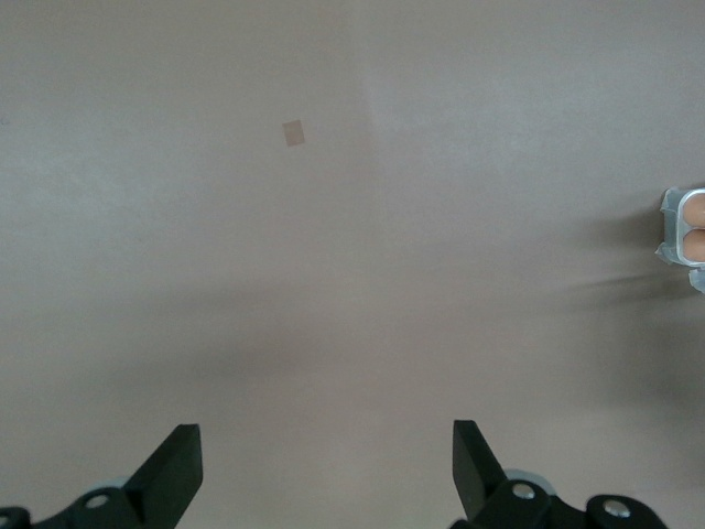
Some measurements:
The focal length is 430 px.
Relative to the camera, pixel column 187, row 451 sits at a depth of 14.6 centimeters.
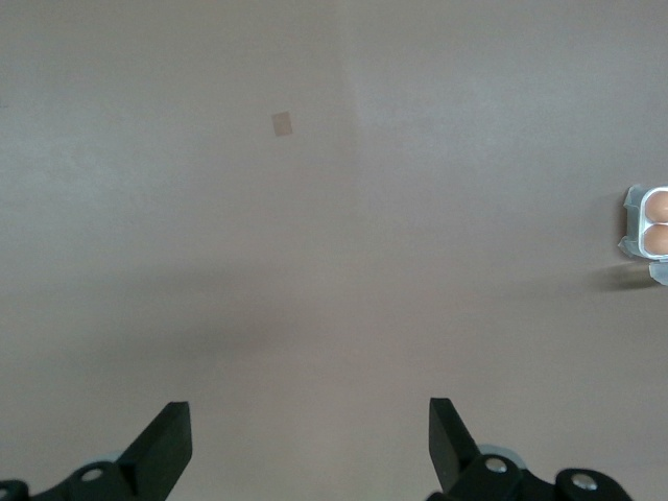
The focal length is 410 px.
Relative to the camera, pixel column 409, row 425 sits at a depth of 62.3 centimeters.
